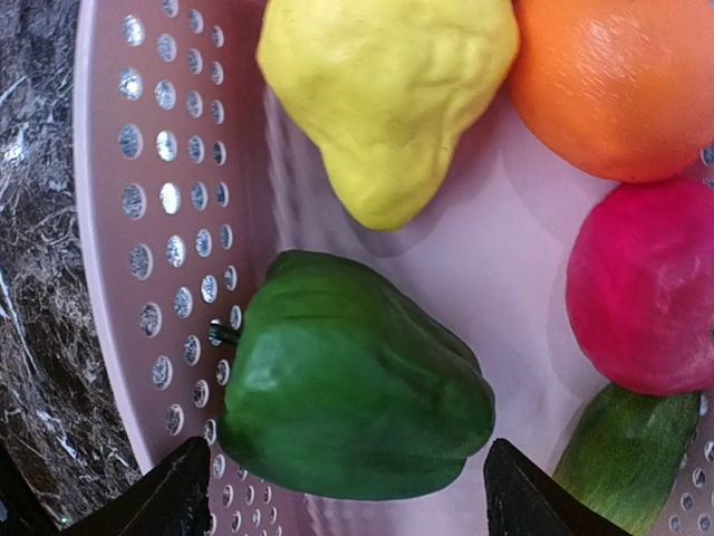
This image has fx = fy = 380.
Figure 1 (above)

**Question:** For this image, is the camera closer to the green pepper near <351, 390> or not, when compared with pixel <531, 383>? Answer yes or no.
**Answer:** yes

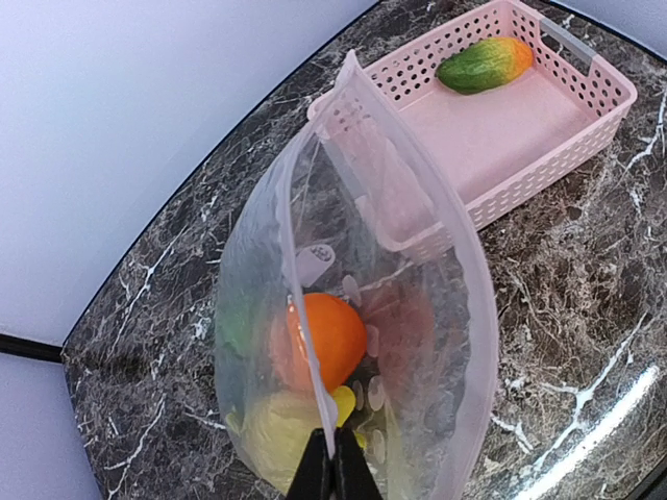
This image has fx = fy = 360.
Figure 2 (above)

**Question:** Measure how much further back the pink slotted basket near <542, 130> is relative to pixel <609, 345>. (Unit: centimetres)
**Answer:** 8.6 cm

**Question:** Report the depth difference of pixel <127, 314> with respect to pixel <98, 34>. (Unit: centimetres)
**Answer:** 17.9 cm

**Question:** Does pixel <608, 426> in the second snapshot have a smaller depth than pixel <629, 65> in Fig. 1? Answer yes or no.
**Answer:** no

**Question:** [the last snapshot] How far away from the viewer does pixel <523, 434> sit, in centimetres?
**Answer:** 25.7 cm

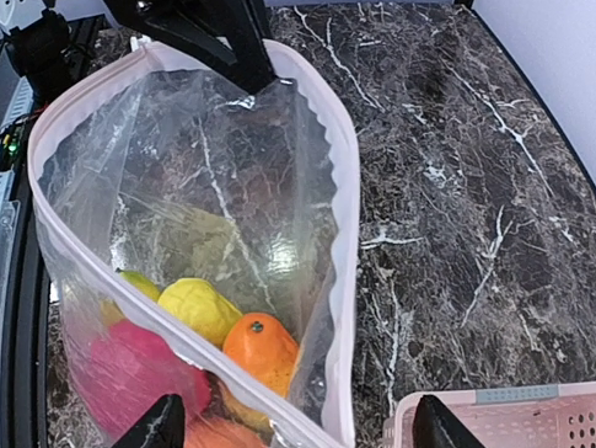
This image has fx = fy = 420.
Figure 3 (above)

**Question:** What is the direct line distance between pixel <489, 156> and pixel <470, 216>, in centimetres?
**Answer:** 10.6 cm

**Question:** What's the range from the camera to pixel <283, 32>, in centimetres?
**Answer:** 62.8 cm

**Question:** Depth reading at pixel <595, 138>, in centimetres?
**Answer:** 50.7 cm

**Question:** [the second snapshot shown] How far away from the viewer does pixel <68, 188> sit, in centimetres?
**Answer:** 47.2 cm

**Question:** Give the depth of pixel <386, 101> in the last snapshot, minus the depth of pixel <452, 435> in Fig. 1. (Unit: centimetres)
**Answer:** 45.2 cm

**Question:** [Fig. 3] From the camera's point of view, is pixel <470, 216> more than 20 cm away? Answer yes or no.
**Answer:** yes

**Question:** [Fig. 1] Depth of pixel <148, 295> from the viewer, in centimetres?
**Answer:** 8.7 cm

